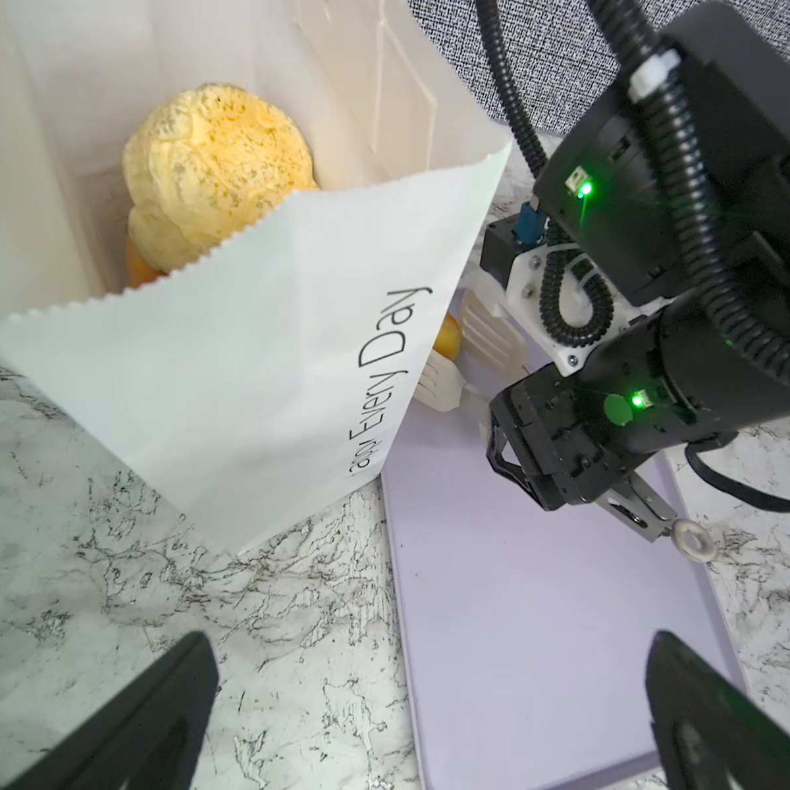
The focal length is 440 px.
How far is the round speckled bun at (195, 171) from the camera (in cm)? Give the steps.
Physical size ≈ 8.1 cm
Edges: (130, 210), (288, 117)
Size in the image = √((288 - 130)² + (210 - 117)²) = 183 px
Distance from the camera = focal length × physical size / size in the image = 440 × 8.1 / 183 = 19.5 cm
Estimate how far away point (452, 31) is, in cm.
51.0
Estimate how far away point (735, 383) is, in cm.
15.4
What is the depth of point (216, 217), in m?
0.193
